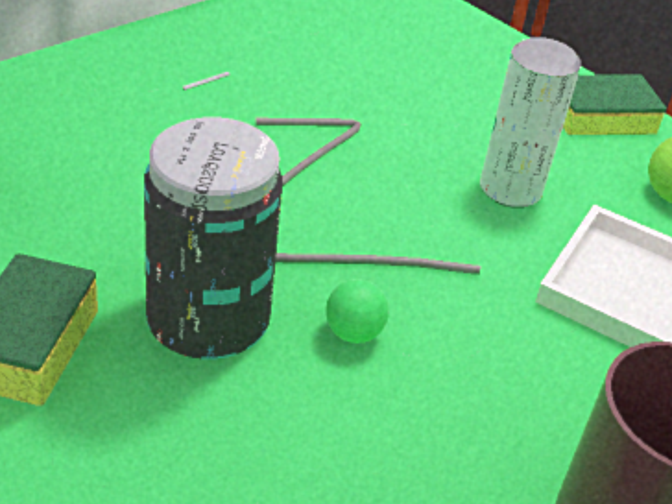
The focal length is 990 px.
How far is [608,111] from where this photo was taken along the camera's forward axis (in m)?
0.886

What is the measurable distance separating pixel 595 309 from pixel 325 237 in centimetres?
20.5

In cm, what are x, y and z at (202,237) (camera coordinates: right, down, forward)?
(-7.8, -0.9, 57.9)

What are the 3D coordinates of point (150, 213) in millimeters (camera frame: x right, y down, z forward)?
(-111, -23, 592)

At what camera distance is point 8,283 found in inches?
25.05

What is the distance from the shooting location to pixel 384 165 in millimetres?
836

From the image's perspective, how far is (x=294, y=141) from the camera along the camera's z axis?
2.784 ft

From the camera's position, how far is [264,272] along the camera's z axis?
625 millimetres

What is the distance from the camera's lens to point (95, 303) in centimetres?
66.6

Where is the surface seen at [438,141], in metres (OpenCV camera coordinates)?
(0.091, -0.098, 0.871)

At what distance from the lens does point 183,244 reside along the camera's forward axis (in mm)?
586

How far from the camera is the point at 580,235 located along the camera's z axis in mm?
764

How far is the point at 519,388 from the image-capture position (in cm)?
66.7
